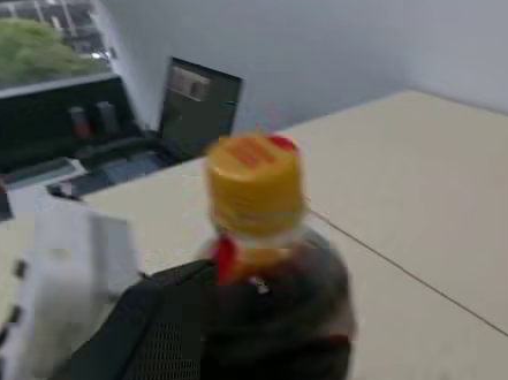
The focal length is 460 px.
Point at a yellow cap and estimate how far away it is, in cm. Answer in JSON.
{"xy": [254, 167], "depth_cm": 12.0}
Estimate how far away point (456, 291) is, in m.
0.335
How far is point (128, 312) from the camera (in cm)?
7.1
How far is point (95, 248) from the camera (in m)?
0.123
